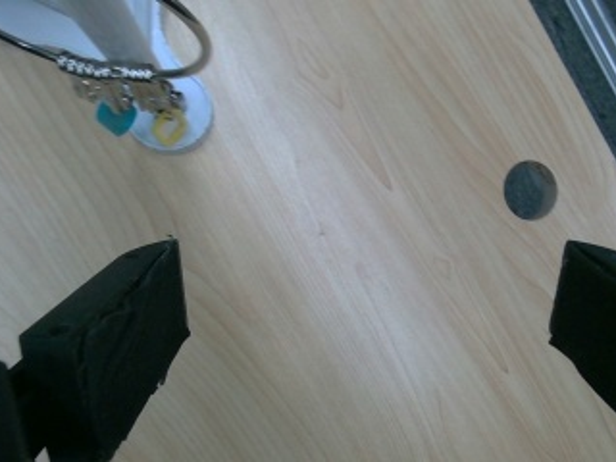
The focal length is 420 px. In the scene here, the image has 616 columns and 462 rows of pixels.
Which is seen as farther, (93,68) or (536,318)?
(536,318)

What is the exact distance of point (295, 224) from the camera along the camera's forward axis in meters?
0.309

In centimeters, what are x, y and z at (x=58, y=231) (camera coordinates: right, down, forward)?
(-16.6, 0.1, 28.8)

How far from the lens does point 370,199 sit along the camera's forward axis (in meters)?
0.317

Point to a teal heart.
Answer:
(116, 118)

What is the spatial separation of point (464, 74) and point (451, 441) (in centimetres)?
29.4

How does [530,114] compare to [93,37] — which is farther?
[530,114]

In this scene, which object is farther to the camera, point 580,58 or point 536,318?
point 580,58

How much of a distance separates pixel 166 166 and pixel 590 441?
409mm

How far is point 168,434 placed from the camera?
296 mm

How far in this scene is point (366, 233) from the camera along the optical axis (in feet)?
1.038

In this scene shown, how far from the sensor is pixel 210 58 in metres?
0.302

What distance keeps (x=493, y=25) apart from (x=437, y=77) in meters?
0.068

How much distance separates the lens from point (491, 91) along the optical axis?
33.1 centimetres

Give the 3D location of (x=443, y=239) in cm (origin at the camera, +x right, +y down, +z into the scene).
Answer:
(10.7, 0.7, 32.4)

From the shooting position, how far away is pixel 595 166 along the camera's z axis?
343 millimetres

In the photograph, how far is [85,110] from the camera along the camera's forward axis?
29.1 centimetres

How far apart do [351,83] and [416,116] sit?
57mm
